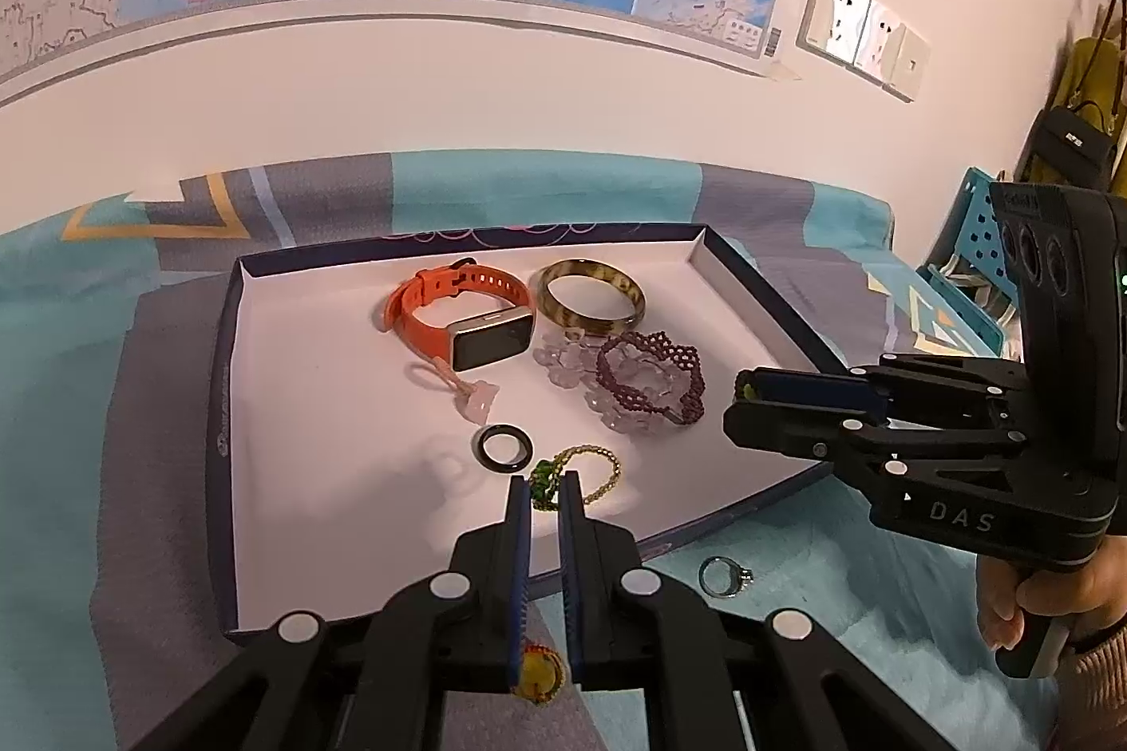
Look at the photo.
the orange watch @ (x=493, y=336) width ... 7.0 centimeters
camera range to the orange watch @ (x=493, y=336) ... 22.0 centimeters
